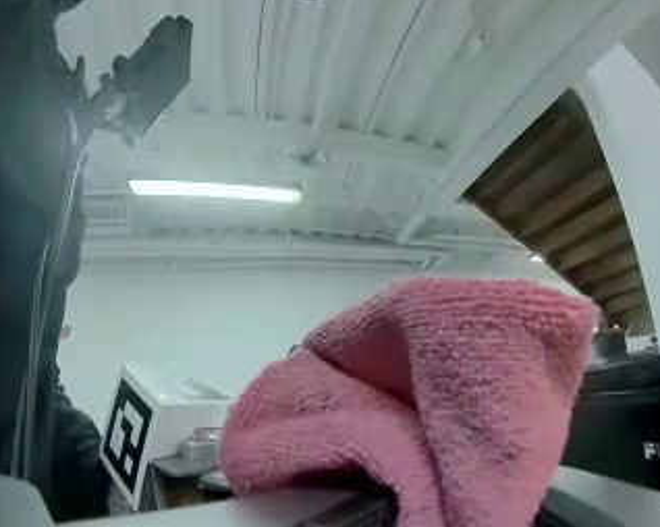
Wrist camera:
(1) Farther one, the spot at pixel <455, 245> or the spot at pixel <281, 81>? Use a full sentence.
Solution: In this photo, of the spot at pixel <455, 245> and the spot at pixel <281, 81>, the more distant one is the spot at pixel <455, 245>.
(2) Straight-line distance, the spot at pixel <426, 212> to the spot at pixel <326, 54>, in centimeters? Use a full sentence.
Solution: As the crow flies, the spot at pixel <426, 212> to the spot at pixel <326, 54> is 155 centimetres.
(3) The spot at pixel <308, 94> or the spot at pixel <266, 303>: which one is nearer the camera? Use a full sentence.
Solution: The spot at pixel <308, 94> and the spot at pixel <266, 303> differ in depth, and the closer of them is the spot at pixel <308, 94>.
(4) I need to know which of the spot at pixel <426, 212> and the spot at pixel <642, 445> is farther from the camera. Use a full sentence.
Solution: Checking the spot at pixel <426, 212> against the spot at pixel <642, 445>, the farther from the camera turns out to be the spot at pixel <426, 212>.
(5) How long would a straight line from the spot at pixel <266, 303> to the spot at pixel <308, 94> be, in centimeters? Use a full sentence.
Solution: The segment joining the spot at pixel <266, 303> and the spot at pixel <308, 94> has a length of 204 centimetres.
(6) Depth to the spot at pixel <326, 54>, please. (Unit: centimeters) Use a full sentence.
Solution: The spot at pixel <326, 54> has a depth from the camera of 168 centimetres.
